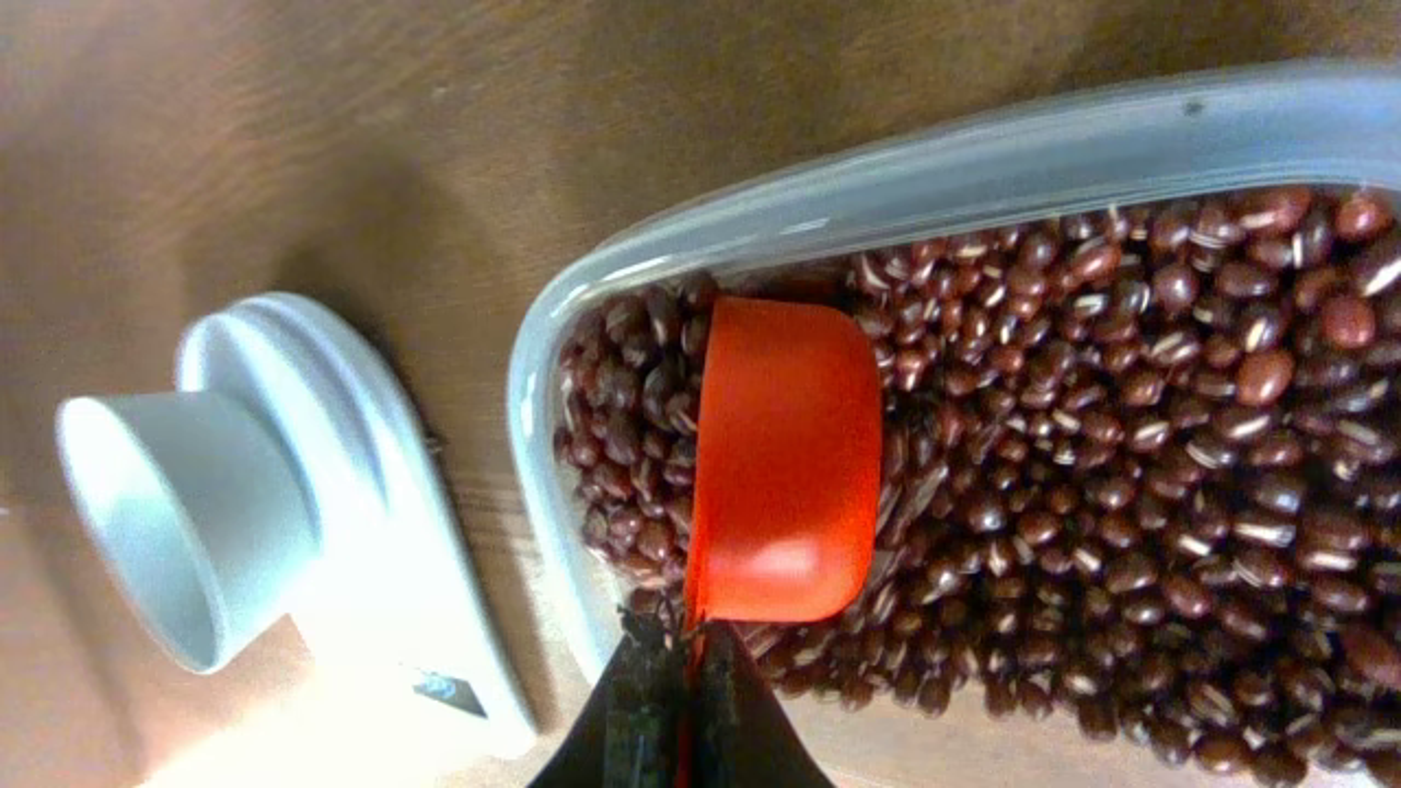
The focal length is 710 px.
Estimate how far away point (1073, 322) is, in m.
0.118
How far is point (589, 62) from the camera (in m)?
0.200
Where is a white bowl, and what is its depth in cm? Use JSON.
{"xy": [182, 480], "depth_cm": 24.7}
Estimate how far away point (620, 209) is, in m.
0.209
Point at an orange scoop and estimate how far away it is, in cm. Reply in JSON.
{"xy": [791, 390], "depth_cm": 10.5}
